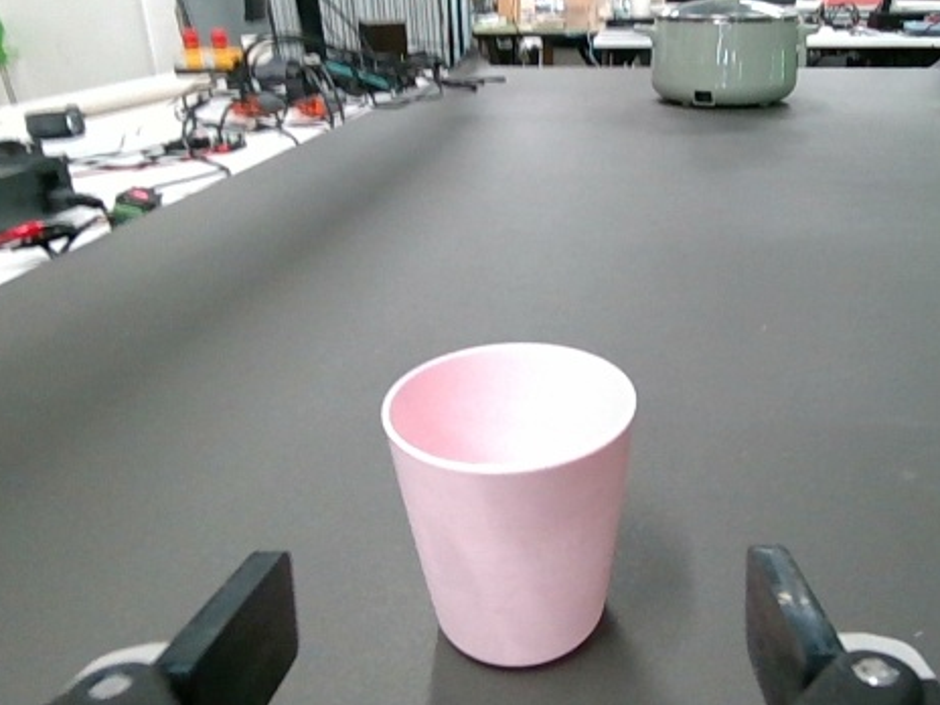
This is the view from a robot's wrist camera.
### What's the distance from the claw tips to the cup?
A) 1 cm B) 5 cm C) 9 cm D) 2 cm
B

